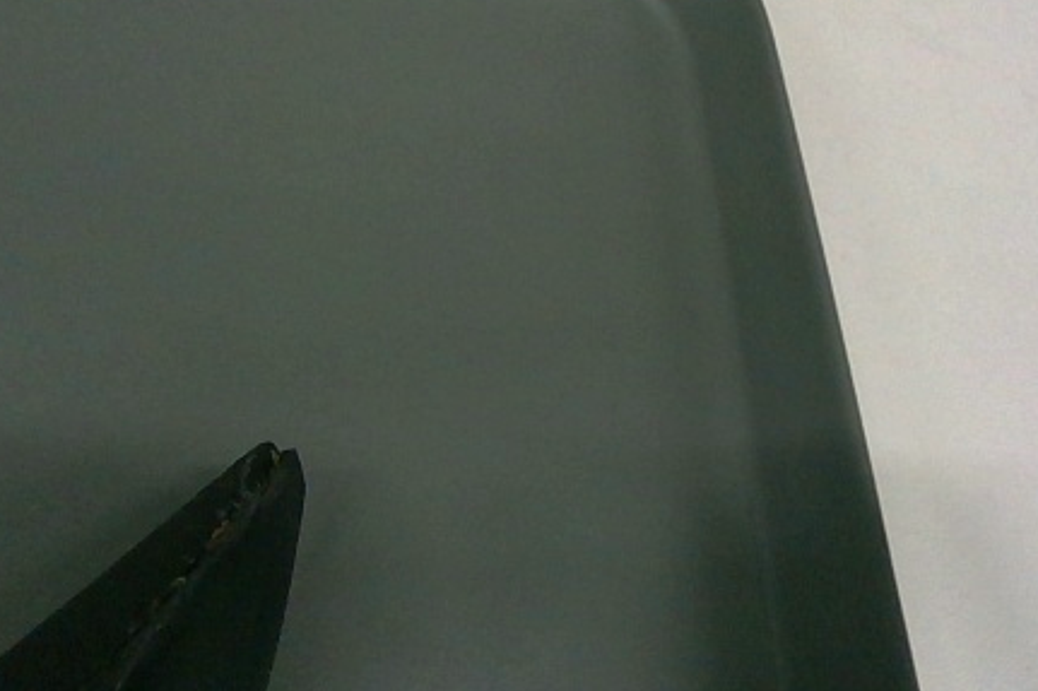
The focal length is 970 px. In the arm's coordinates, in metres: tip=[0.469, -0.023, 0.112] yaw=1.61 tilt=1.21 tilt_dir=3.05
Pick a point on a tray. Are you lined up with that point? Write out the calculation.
Tray: pixel (263, 102)
Where the gripper would land if it went straight down: (589, 561)
Error right in the image ≈ -0.056 m
Error up in the image ≈ 0.063 m
Image right, in the arm's axes = (cos(yaw), sin(yaw)) = (cos(1.61), sin(1.61)) = (-0.039, 0.999)
Image up, in the arm's axes = (-sin(yaw), cos(yaw)) = (-0.999, -0.039)
Move = error right × image right + error up × image up = -0.056 × (-0.039, 0.999) + 0.063 × (-0.999, -0.039) = (-0.061, -0.058) m
New position = tip + move = (0.469, -0.023) + (-0.061, -0.058) = (0.408, -0.081) m
Distance to move = √((-0.061)² + (-0.058)²) = 0.084 m
Lined up (within 0.02 m)? 0.084 ≥ 0.02, so no
